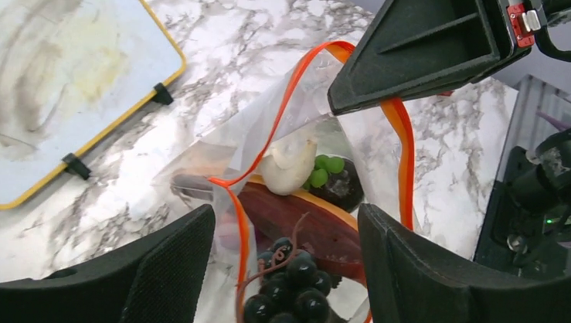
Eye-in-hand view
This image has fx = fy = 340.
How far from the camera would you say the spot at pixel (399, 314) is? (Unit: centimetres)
9 cm from the camera.
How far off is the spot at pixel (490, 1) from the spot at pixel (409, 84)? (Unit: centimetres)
Best guess: 5 cm.
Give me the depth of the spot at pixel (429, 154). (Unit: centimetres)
I'd estimate 53 cm.
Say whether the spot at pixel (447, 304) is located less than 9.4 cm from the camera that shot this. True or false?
true
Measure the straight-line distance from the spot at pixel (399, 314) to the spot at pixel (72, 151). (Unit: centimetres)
43 cm
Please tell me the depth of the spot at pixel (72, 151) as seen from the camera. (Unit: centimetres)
Looks like 41 cm.
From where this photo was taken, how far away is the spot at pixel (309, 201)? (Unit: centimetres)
Approximately 27 cm.
